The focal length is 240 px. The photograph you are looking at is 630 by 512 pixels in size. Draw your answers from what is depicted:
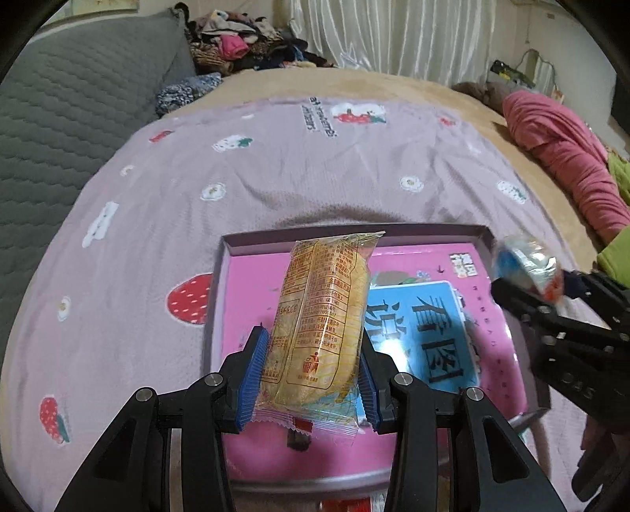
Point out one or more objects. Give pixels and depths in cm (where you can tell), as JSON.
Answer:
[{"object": "yellow cracker packet", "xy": [319, 310], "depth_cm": 9.8}, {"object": "grey quilted headboard", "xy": [71, 102]}, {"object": "small wrapper", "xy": [303, 425]}, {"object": "lilac strawberry-print blanket", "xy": [315, 165], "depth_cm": 32.9}, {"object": "pink tray", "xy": [251, 283], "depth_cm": 23.0}, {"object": "pink garment", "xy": [566, 157]}]

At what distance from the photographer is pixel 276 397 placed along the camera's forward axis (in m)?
0.083

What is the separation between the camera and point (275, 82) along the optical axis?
0.755 m

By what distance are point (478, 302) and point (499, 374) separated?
0.268ft

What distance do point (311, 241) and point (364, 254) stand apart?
0.029 m

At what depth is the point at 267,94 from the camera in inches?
24.63

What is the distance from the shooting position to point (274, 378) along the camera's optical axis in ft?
0.292

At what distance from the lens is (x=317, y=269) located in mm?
112

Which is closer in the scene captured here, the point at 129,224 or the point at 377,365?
the point at 377,365

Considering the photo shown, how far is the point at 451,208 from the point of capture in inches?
11.00

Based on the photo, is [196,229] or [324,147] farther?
[324,147]

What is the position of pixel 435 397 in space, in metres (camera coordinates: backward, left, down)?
(-0.068, -0.043, 0.044)

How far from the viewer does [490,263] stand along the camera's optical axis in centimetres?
23.3

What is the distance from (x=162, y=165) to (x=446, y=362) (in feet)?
1.661

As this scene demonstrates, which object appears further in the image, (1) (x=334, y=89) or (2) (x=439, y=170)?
(1) (x=334, y=89)

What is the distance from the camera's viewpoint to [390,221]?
26.8 cm

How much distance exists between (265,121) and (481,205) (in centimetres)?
43.6

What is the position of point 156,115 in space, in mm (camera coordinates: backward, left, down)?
(-669, 615, -611)
